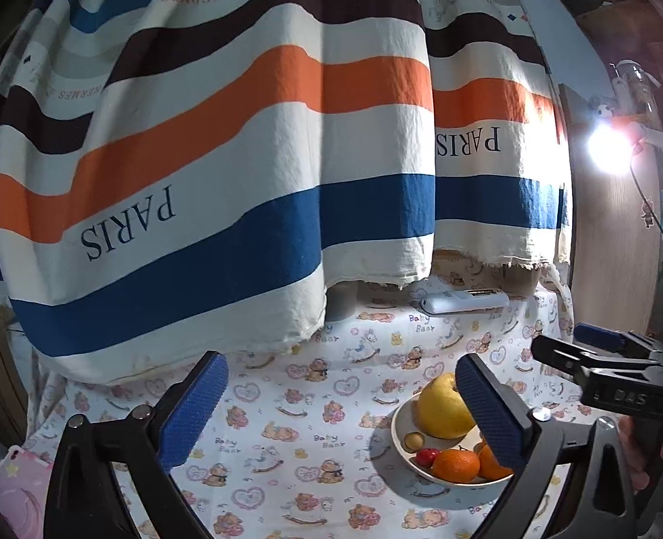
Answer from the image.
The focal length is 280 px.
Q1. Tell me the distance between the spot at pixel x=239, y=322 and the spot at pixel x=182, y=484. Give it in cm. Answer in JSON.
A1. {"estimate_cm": 21.4}

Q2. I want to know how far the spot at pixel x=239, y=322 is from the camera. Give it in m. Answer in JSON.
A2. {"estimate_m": 0.226}

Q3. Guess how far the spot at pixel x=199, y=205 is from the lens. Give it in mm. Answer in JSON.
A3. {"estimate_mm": 228}

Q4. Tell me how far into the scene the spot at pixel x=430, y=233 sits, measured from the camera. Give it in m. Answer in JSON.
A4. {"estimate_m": 0.275}

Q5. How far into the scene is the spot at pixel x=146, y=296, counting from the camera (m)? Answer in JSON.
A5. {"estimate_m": 0.230}

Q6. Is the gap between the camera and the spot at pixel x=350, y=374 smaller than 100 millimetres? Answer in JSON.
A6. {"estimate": false}

